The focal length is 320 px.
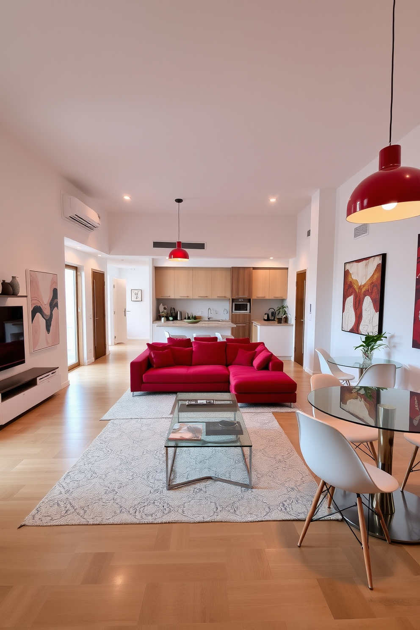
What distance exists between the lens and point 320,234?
5.62 meters

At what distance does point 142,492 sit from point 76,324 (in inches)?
203

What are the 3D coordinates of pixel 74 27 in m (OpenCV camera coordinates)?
(-0.96, -2.03, 2.23)

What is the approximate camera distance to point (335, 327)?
5609 mm

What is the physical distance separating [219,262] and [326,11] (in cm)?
615

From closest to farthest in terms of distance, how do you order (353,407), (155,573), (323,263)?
(155,573) → (353,407) → (323,263)

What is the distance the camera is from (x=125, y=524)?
84.2 inches

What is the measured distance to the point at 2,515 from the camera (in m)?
2.23

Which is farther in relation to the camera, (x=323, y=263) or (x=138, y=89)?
(x=323, y=263)

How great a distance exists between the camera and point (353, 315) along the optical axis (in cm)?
490

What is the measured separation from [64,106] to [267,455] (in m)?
3.99

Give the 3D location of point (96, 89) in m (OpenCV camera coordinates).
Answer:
(-1.04, -2.06, 2.89)

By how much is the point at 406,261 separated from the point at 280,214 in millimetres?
3997

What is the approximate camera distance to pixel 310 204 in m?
6.45

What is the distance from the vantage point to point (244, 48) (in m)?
2.39

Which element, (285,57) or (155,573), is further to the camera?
(285,57)

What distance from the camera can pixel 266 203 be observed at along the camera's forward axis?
20.9ft

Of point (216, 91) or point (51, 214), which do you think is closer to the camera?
point (216, 91)

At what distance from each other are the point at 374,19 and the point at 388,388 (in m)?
2.70

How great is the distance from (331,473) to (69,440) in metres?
2.75

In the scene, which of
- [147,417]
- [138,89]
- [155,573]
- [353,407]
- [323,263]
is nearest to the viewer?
[155,573]

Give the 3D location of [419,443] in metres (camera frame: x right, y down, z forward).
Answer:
(1.50, 0.92, 2.26)

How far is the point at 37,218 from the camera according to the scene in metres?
4.36
